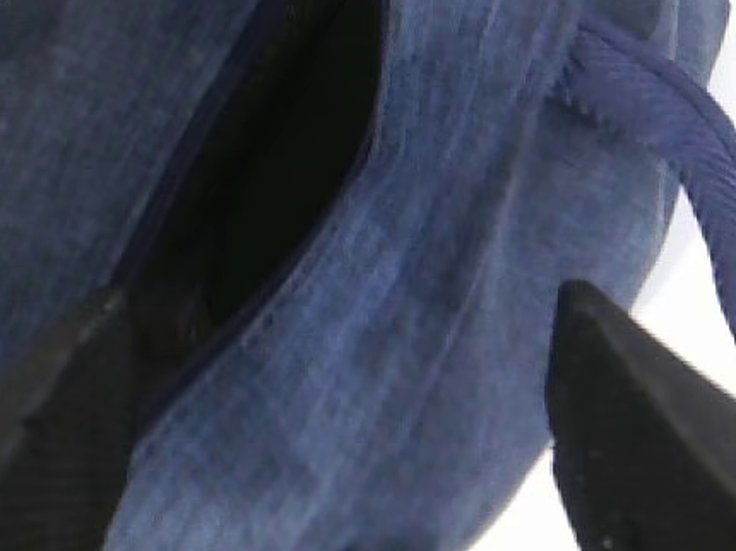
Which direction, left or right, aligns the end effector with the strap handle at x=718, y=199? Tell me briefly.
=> Right.
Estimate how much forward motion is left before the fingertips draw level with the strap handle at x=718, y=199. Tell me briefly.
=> Approx. 2.6 centimeters.
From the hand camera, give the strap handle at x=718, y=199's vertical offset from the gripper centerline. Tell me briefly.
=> 0.9 centimeters up relative to the gripper axis.
